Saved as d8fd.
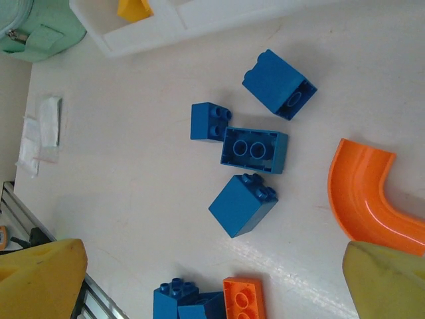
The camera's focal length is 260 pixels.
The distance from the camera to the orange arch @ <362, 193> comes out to 165 millimeters.
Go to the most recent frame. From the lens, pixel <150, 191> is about 306 millimeters away.
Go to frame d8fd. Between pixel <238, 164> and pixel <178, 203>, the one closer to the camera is pixel <238, 164>.
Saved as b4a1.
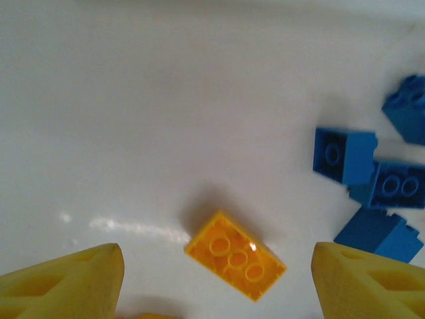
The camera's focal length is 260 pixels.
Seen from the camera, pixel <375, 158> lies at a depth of 191 millimeters.
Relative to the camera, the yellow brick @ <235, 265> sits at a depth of 164 millimeters.
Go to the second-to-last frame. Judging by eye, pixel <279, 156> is 198 millimeters from the camera.
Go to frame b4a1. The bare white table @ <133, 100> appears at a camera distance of 148 millimeters.
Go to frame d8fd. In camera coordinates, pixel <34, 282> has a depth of 69 millimeters.
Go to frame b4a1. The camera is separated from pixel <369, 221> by 186 millimeters.
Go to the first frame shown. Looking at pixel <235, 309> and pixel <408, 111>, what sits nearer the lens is pixel <408, 111>.
